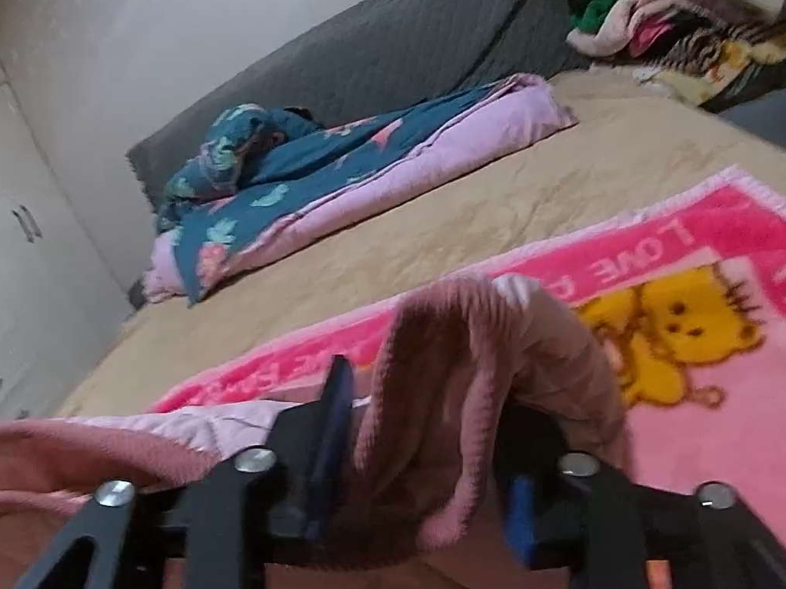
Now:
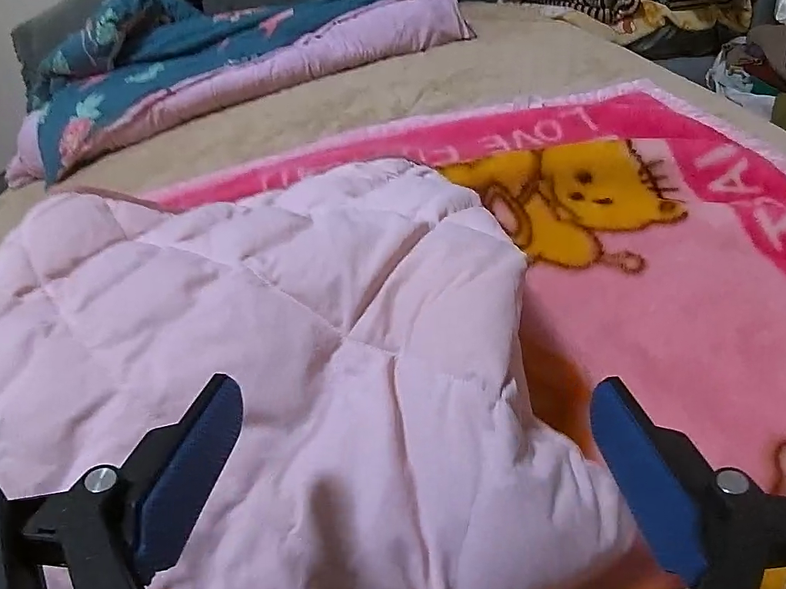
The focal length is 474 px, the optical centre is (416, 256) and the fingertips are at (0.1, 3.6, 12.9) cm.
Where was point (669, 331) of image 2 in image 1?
[735, 459]
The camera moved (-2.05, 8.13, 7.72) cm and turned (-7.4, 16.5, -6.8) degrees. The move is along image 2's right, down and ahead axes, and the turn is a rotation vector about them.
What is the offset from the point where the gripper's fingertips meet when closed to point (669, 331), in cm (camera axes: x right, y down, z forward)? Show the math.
Match in image 1: (735, 459)
Lens distortion: too large to triangulate
Depth: about 23.5 cm
Right of the camera: about 14.2 cm
Down from the camera: about 4.2 cm
Offset = (right, down, depth) - fingertips = (14.2, 4.2, 23.5) - (0.1, 3.6, 12.9) = (14.1, 0.6, 10.6) cm
Is that point where the fingertips would close? no
